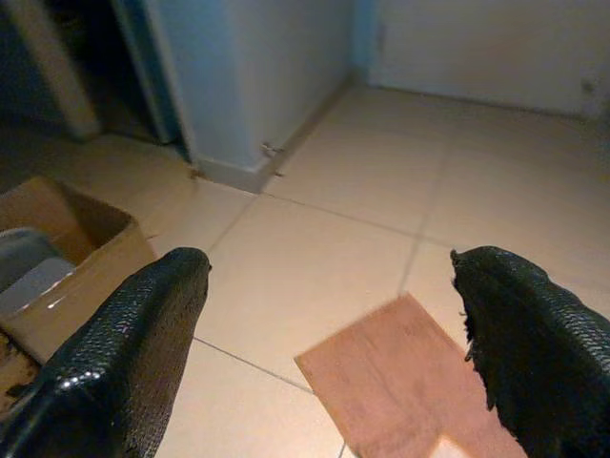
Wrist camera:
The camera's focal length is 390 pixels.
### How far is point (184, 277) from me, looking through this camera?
8.1 centimeters

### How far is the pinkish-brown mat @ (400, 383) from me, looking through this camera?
80.6 centimeters

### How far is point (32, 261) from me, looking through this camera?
87.2 centimeters

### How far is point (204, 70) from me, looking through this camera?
100.4 centimeters

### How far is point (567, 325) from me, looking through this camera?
6.3 centimeters

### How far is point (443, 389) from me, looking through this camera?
79.4 centimeters

